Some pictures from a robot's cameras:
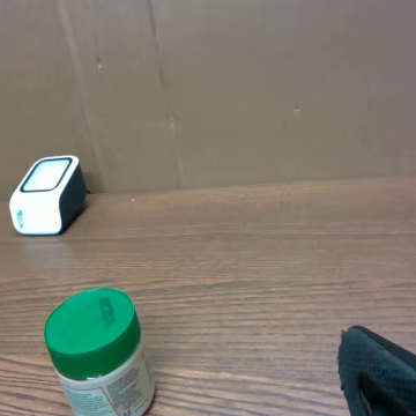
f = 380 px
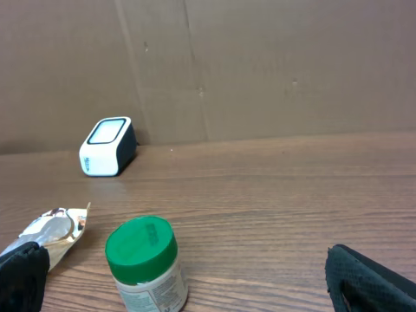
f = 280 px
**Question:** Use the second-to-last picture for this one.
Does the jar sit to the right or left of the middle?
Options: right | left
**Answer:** left

